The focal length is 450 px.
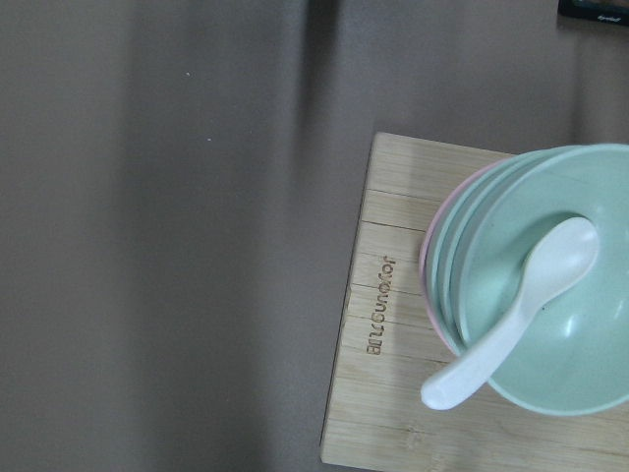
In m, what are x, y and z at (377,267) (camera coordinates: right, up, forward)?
(0.044, -0.024, 0.321)

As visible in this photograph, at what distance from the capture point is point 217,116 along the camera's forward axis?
1.088 feet

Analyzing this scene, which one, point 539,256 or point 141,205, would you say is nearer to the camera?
point 539,256

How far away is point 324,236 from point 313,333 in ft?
0.239

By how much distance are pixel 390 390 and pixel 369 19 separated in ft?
0.884

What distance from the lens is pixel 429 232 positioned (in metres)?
0.259

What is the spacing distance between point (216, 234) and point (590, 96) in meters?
0.295

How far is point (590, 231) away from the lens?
0.257 m

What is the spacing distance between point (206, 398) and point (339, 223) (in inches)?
6.42

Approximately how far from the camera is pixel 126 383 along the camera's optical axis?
336 mm

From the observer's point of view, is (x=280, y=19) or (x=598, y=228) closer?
(x=598, y=228)

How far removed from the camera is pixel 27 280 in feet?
1.091

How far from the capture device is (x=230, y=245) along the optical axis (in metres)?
0.335

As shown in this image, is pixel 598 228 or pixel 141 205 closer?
pixel 598 228

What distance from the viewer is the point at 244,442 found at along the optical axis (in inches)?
13.35

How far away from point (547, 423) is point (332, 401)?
6.21 inches

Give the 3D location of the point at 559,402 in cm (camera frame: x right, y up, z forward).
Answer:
(12.6, -8.7, 23.4)

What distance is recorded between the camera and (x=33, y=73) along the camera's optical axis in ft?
1.075

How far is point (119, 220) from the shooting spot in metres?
0.333

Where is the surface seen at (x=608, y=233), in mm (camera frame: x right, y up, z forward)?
(165, 1, 255)

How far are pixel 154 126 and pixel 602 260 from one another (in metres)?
0.306
